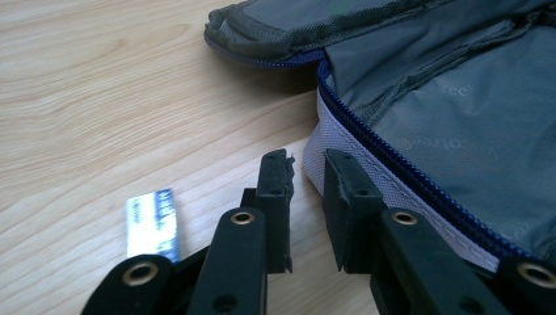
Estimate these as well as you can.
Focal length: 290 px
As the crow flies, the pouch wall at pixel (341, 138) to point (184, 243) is 2.9 in.
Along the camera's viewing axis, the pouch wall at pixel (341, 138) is 4.0 in out.
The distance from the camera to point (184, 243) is 4.5 in.
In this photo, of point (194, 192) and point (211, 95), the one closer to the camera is point (194, 192).
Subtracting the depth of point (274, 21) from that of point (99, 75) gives 1.2 in.
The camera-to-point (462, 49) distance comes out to 6.8 in.
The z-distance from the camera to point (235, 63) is 6.8 in.
